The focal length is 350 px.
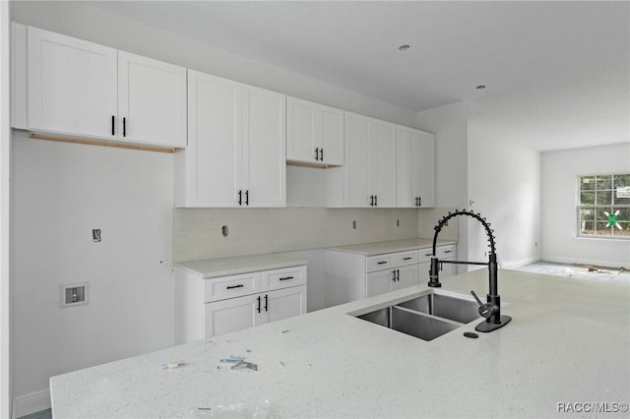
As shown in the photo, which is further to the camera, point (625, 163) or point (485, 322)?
point (625, 163)

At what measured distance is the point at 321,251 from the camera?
4043 millimetres

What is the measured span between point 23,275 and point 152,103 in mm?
1391

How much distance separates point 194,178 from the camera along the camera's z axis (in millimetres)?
2686

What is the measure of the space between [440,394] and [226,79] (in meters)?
2.86

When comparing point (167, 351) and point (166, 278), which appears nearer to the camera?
point (167, 351)

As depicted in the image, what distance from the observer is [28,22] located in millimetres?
2309

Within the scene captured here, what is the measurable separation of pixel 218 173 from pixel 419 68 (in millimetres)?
2336

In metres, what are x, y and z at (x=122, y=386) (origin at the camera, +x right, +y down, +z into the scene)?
(-0.52, 0.48, 0.95)

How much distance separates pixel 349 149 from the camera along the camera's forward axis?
3.86 meters

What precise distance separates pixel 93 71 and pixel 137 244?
1.25 meters

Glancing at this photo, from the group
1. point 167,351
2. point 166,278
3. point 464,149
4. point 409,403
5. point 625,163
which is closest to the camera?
point 409,403

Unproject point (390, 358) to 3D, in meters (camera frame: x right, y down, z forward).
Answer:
(0.24, 0.47, 1.12)

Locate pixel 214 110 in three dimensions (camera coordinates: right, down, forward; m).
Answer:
(-0.80, -0.78, 2.78)

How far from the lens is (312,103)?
3471 mm

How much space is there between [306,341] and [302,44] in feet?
8.70

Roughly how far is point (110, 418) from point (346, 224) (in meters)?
3.60

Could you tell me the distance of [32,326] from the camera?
2291mm

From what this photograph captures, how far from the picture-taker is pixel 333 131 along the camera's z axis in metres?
3.68

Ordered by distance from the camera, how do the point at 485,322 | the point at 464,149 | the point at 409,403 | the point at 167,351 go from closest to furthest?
the point at 409,403, the point at 167,351, the point at 485,322, the point at 464,149

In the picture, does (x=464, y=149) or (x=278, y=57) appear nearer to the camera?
(x=278, y=57)

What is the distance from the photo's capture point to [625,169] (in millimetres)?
7574

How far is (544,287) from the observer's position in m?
2.05
